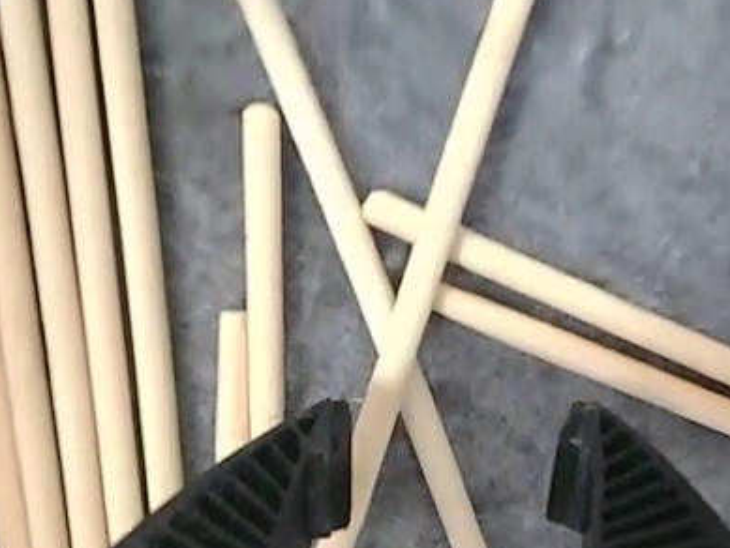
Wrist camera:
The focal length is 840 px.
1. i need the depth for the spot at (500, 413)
Roughly 13.9 cm.
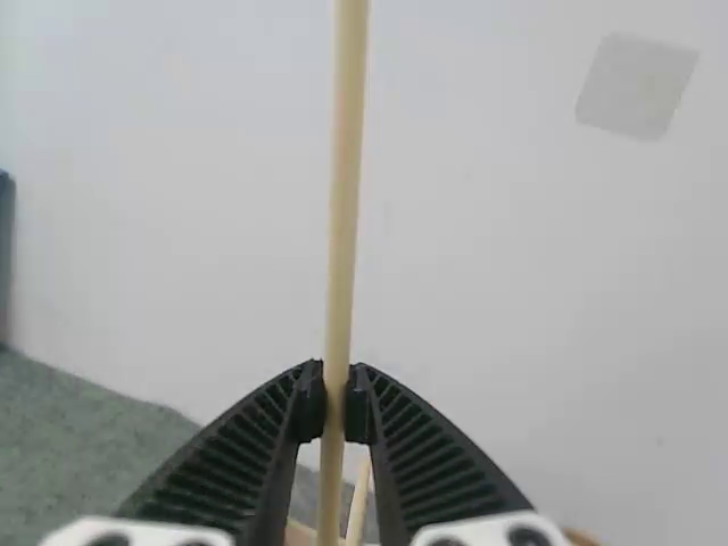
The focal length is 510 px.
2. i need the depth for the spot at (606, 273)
Roughly 35.0 cm.
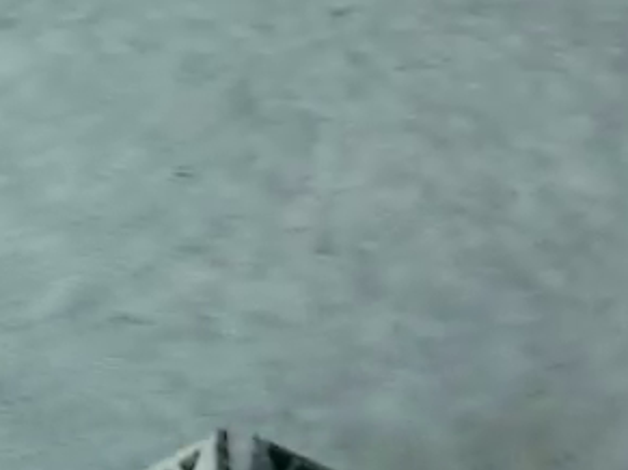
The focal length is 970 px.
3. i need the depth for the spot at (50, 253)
Roughly 33.8 cm.
